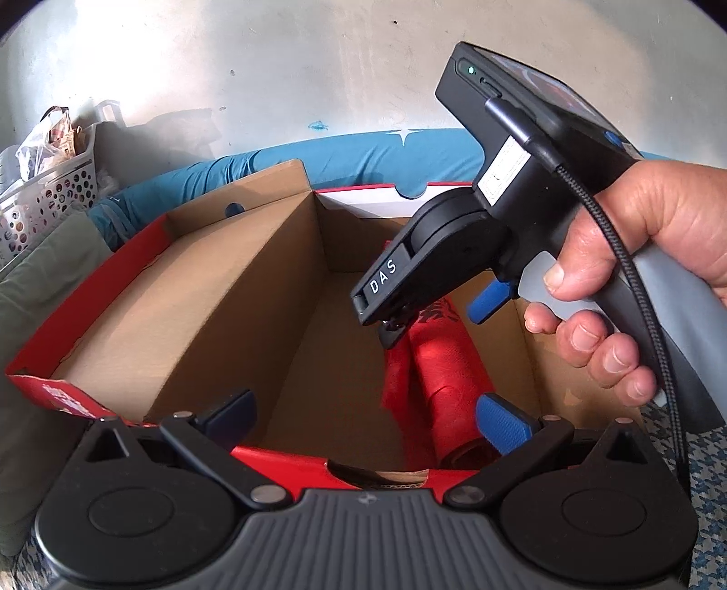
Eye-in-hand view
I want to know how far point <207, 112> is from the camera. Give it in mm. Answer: ~449 millimeters
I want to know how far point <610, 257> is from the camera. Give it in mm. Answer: ~94 millimeters
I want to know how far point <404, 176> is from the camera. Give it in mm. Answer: ~415 millimeters
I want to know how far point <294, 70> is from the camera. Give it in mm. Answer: ~409 millimeters
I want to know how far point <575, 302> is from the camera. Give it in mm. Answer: ~121 millimeters
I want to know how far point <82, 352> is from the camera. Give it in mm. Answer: ~228 millimeters
